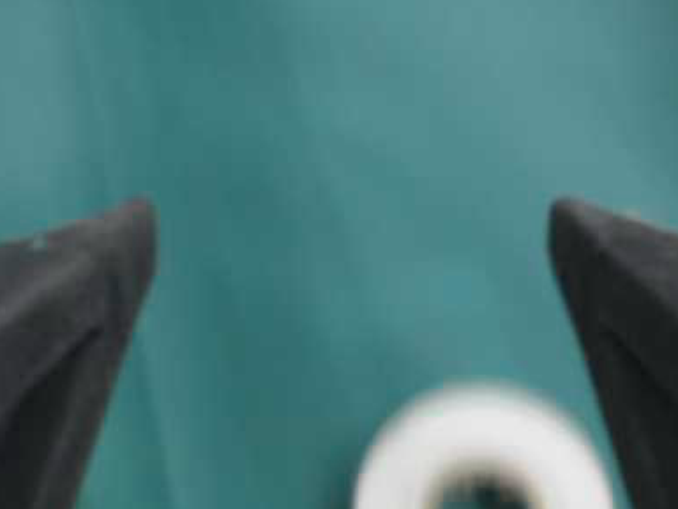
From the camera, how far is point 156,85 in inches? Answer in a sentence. It's about 16.3 in away.
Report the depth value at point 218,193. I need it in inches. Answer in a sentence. The camera is 15.7 in from point 218,193.
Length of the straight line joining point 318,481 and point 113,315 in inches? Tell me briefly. Around 8.9 in, point to point.
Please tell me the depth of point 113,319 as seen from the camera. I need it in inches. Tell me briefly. Estimated at 5.9 in.
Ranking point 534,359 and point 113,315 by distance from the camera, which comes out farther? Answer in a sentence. Point 534,359 is the farther one.
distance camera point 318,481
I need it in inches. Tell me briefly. Maybe 14.3 in.
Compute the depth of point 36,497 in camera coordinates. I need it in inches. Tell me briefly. About 5.0 in from the camera.
